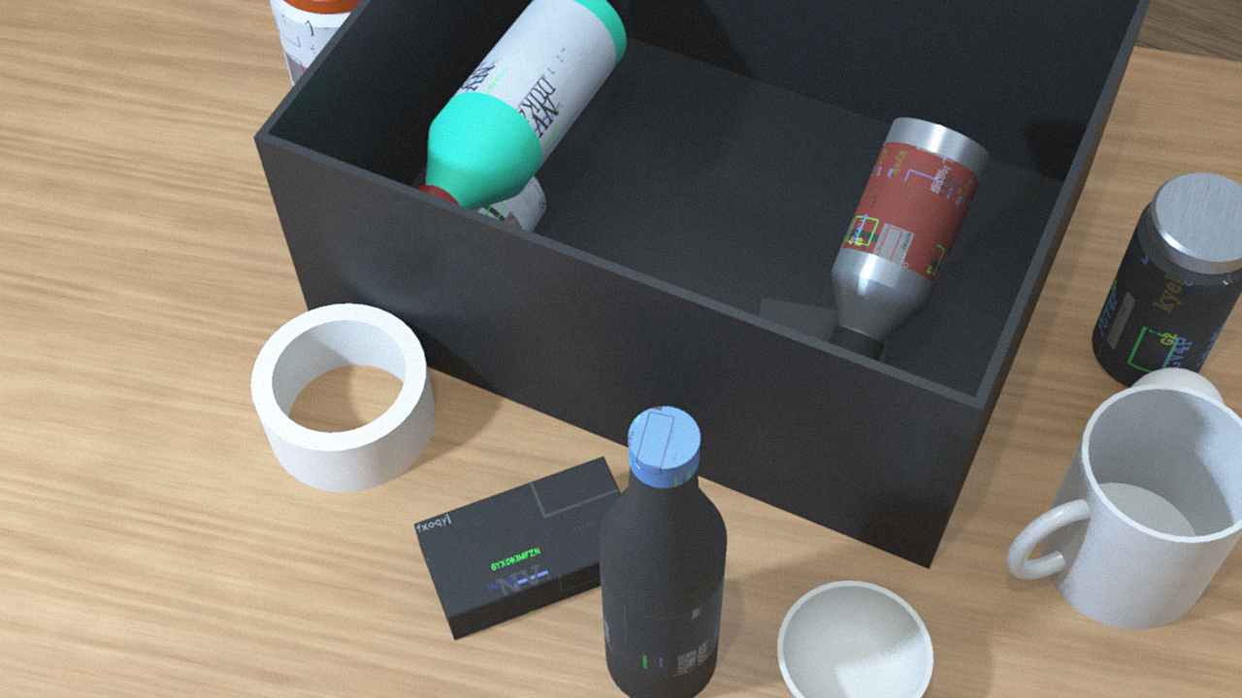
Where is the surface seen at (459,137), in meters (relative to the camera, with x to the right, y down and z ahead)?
(-0.091, -0.119, 0.896)

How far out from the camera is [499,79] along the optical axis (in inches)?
36.07

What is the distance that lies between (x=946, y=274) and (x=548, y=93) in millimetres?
272

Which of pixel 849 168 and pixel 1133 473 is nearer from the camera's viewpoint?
pixel 1133 473

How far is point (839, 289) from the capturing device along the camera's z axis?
35.37 inches

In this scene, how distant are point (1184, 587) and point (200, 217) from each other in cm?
63.2

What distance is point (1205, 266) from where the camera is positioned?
83.7cm

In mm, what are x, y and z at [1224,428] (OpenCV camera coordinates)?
(311, 41, 823)

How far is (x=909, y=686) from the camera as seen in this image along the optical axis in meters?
0.83

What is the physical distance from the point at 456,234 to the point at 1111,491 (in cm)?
39.6

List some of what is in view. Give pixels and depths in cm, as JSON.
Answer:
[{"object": "jar", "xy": [1174, 280], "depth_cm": 85.1}, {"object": "bowl", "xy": [854, 645], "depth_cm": 85.5}]

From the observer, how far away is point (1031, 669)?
0.85 metres

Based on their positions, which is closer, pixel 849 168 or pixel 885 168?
pixel 885 168

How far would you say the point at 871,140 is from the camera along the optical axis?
3.447 feet

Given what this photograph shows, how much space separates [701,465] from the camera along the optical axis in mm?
906

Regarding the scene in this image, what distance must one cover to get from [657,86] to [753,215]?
0.13m

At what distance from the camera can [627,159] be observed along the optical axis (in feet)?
3.43

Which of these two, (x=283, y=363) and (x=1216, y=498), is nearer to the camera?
(x=1216, y=498)
